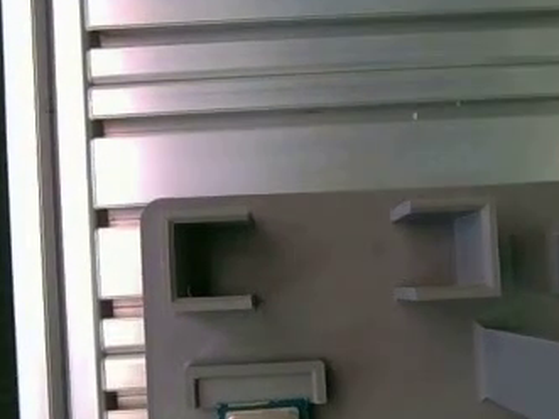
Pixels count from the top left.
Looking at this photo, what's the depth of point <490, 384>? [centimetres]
Approx. 27.4 cm
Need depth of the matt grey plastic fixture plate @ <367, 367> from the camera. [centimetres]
Approx. 28.3 cm
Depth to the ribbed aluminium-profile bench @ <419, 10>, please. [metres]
Approx. 0.307 m
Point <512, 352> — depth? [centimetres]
Approx. 24.9 cm
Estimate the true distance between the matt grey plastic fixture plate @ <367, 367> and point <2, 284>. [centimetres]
Approx. 99.5 cm
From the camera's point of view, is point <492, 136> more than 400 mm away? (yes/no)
No
